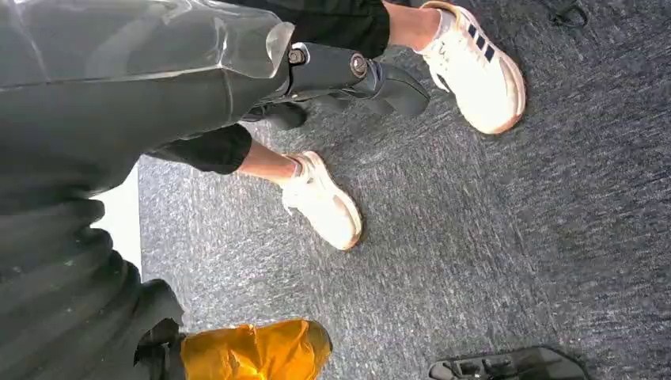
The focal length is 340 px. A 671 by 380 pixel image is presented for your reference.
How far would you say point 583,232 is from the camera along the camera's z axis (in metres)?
0.474

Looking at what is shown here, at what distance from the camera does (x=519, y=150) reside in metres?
0.532

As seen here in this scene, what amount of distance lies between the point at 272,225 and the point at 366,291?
309mm

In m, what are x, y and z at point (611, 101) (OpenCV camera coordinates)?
(0.372, -0.131, 0.469)

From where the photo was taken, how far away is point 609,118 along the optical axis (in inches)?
18.42

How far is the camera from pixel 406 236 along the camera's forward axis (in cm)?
63.6

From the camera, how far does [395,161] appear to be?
66.5 centimetres

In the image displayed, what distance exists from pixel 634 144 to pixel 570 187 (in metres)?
0.091

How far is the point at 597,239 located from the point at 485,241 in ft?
0.487

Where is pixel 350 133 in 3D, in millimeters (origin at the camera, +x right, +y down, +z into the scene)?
(14, -135, 737)

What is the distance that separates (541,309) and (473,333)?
0.366ft

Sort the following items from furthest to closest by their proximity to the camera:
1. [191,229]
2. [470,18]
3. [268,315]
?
[191,229]
[268,315]
[470,18]

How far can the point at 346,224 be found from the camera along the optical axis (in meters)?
0.684

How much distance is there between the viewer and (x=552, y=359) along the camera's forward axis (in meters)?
0.471

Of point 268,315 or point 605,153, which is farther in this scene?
point 268,315

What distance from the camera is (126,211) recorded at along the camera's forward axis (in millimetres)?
1308

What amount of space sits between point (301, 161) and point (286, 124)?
5.69 inches

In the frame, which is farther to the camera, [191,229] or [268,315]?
[191,229]

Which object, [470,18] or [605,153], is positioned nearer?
[605,153]

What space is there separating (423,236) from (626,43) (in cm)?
40.3

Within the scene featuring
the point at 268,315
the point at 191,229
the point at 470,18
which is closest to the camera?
the point at 470,18

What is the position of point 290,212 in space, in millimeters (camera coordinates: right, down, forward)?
(-126, 40, 821)

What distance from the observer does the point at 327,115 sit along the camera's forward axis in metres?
0.781
